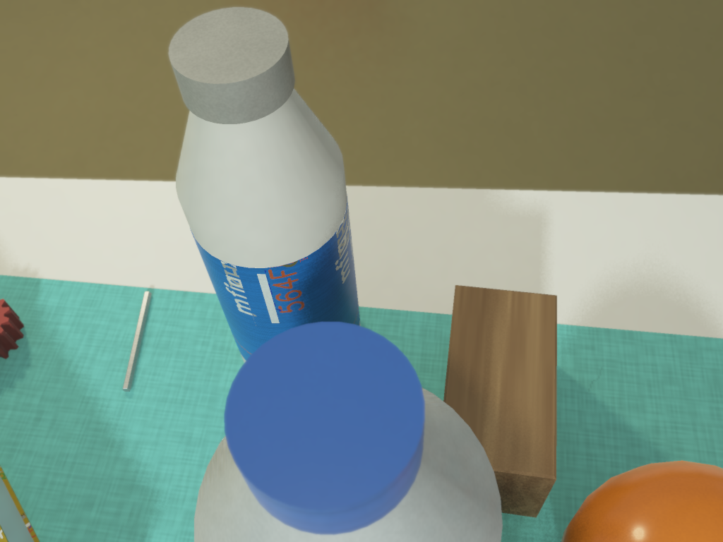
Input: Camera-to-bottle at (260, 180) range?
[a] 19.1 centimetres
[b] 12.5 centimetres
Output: [a]
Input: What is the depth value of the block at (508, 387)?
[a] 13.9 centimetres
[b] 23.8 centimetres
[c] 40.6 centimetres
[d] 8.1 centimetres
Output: [b]
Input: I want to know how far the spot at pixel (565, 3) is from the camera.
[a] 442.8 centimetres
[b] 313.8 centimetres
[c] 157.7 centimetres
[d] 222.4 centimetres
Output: [c]
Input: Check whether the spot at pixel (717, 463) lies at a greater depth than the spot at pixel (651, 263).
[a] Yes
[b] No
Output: [b]
